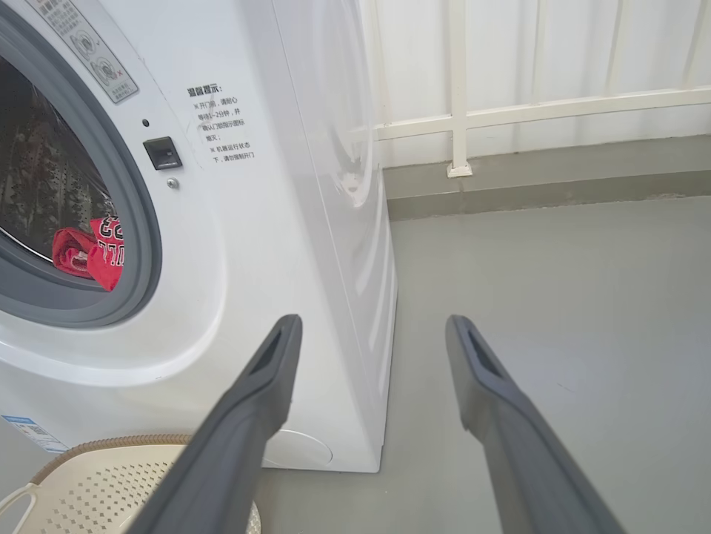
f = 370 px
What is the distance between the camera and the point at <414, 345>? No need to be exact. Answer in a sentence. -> The point at <414, 345> lies at roughly 65 centimeters from the camera.
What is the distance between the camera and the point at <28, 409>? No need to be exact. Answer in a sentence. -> The point at <28, 409> lies at roughly 50 centimeters from the camera.
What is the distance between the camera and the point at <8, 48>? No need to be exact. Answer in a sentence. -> The point at <8, 48> lies at roughly 22 centimeters from the camera.
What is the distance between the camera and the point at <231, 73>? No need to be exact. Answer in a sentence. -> The point at <231, 73> lies at roughly 20 centimeters from the camera.
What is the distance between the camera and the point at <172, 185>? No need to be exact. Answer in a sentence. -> The point at <172, 185> lies at roughly 27 centimeters from the camera.
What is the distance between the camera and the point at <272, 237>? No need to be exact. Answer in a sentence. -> The point at <272, 237> lies at roughly 26 centimeters from the camera.
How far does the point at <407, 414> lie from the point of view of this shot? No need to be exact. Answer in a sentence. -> The point at <407, 414> lies at roughly 54 centimeters from the camera.
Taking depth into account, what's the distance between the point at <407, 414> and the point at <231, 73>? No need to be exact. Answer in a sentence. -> The 3D distance between the point at <407, 414> and the point at <231, 73> comes to 50 centimeters.
